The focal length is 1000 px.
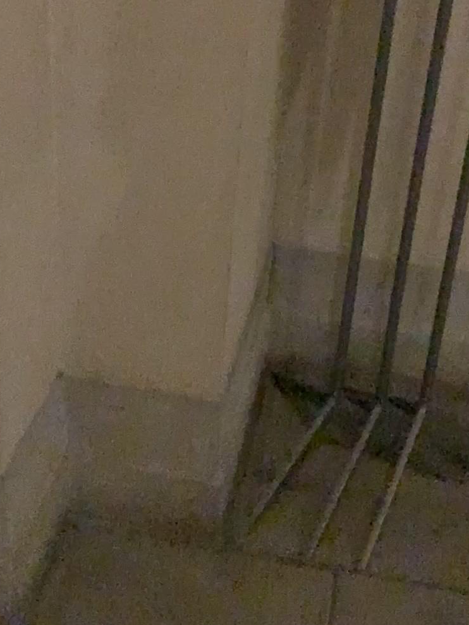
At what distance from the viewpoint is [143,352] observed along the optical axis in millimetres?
1767

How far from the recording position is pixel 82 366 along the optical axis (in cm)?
179

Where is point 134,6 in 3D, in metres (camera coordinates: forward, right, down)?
(1.44, -0.15, -0.45)

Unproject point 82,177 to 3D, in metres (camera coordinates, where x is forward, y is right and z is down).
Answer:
(1.58, -0.24, -0.21)

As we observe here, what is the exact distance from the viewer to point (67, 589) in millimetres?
1872

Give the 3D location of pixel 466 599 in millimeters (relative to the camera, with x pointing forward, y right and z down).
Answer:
(1918, 429, 527)

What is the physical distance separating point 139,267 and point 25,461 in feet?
1.28

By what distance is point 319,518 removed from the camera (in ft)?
6.72

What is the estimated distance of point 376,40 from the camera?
1994mm

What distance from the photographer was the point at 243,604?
188 cm

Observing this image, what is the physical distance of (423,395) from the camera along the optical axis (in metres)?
2.15

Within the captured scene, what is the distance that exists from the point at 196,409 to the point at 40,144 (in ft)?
1.90

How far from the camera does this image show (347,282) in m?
2.16

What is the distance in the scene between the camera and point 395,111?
2055 millimetres
